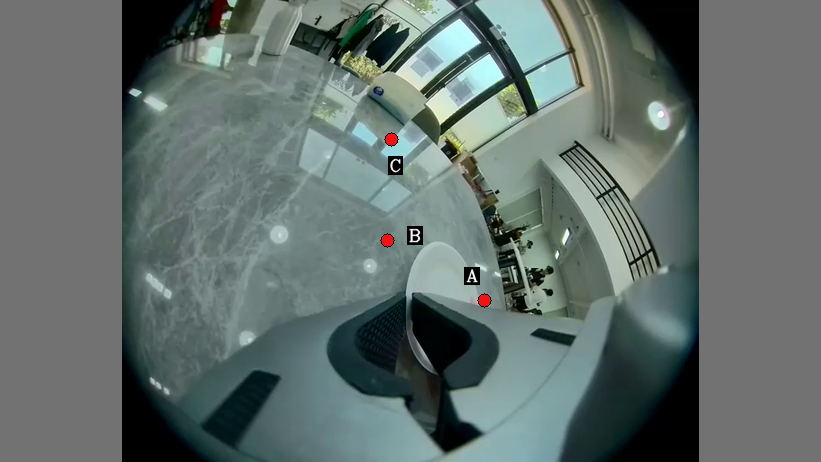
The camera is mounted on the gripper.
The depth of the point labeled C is 229 mm.
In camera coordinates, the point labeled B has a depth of 127 mm.
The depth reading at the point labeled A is 232 mm.
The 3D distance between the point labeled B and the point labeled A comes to 245 mm.
